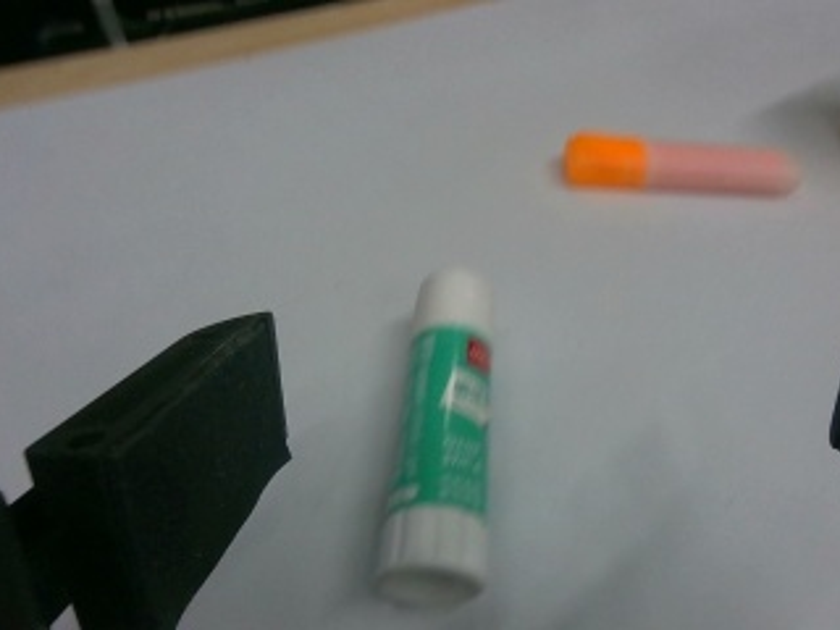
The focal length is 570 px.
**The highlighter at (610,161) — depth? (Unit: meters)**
About 0.265 m from the camera.

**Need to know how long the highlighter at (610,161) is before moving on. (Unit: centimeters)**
My estimate is 11.6 cm.

